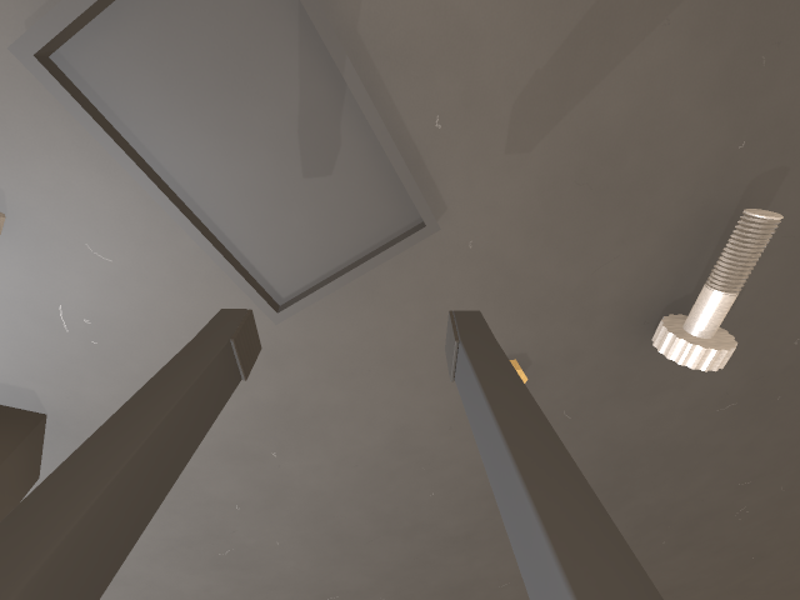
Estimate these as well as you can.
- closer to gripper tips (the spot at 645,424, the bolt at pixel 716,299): The bolt at pixel 716,299.
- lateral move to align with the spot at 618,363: 17.0 cm right.
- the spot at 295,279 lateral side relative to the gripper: Left.
